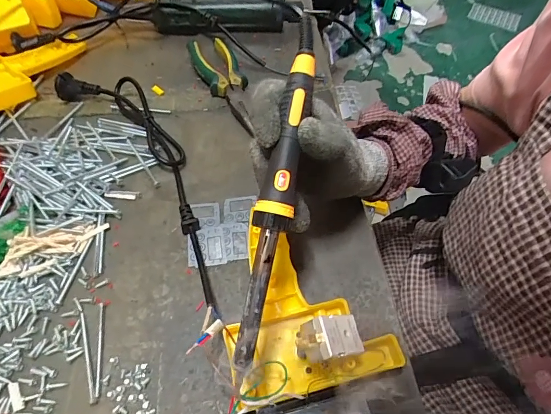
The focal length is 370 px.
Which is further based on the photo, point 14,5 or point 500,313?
point 14,5

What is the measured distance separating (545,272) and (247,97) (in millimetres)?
336

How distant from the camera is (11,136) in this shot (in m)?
0.42

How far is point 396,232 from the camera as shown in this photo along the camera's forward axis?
1.832 feet

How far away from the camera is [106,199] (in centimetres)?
36.7

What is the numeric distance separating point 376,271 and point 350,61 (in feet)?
4.86

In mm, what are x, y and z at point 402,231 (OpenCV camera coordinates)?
(192, 37, 554)

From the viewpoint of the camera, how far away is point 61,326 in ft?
0.98

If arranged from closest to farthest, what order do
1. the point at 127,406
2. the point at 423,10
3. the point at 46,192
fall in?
1. the point at 127,406
2. the point at 46,192
3. the point at 423,10

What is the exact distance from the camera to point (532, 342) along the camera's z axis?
0.923ft

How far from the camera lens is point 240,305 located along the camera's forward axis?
1.048 ft

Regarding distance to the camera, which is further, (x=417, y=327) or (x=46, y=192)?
(x=417, y=327)

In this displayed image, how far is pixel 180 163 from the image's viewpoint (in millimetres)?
394

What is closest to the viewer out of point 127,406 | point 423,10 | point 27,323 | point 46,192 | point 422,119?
point 127,406

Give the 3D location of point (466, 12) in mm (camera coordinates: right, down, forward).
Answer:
(933, -951, 1797)

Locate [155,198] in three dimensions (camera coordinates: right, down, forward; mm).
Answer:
(-123, -9, 377)

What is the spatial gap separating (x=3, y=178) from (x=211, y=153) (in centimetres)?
20.2

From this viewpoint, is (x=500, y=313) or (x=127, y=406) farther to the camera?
(x=500, y=313)

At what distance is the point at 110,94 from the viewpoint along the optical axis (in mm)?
441

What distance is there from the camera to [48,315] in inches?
12.09

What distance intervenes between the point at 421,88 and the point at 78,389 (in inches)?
64.38

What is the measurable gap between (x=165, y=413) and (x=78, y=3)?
1.807ft

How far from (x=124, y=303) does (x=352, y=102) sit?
1.35 meters
